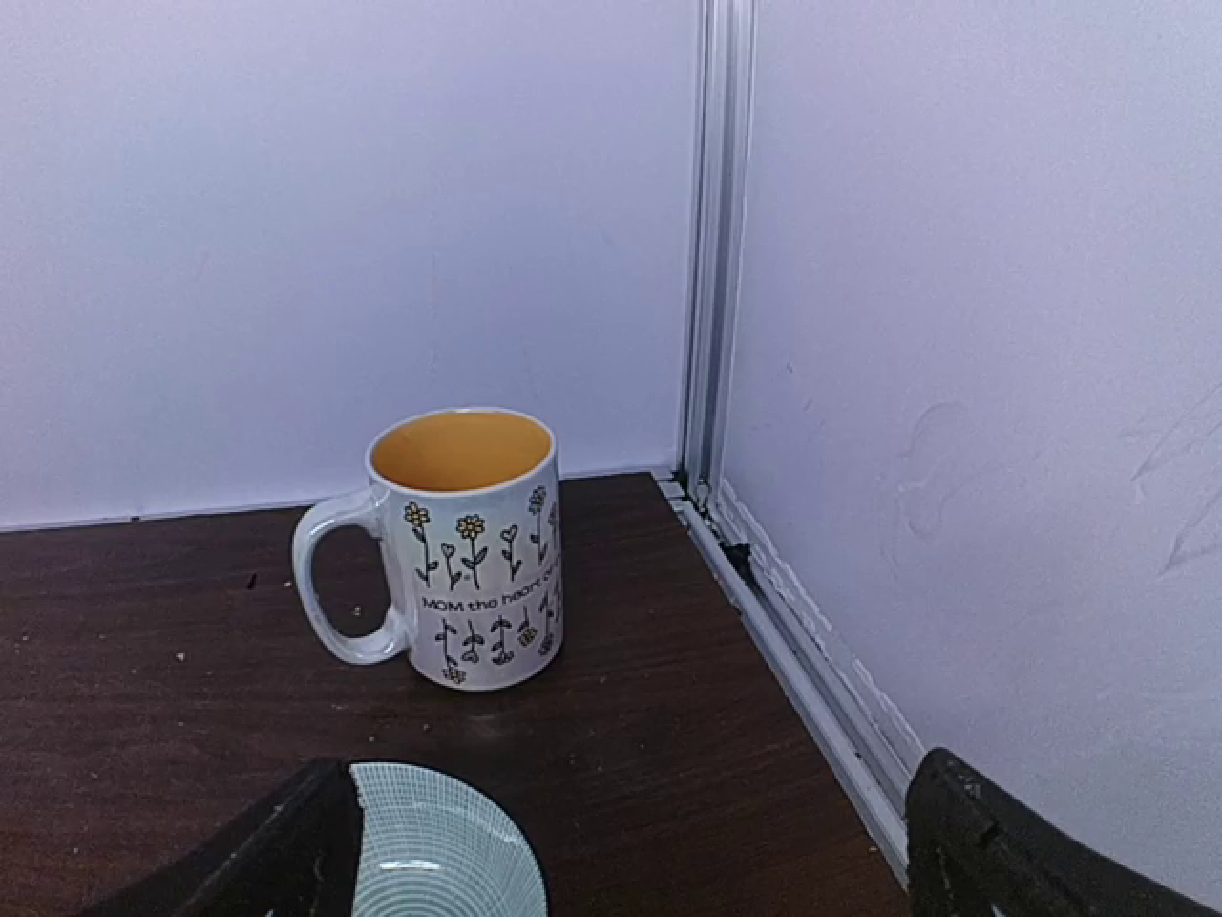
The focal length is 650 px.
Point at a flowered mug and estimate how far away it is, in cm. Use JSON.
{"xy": [461, 501], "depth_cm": 24.7}
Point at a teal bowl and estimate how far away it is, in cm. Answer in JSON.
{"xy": [443, 851], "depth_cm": 19.3}
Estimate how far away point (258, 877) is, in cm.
6.2
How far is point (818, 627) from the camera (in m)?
0.40
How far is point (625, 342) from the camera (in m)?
0.50
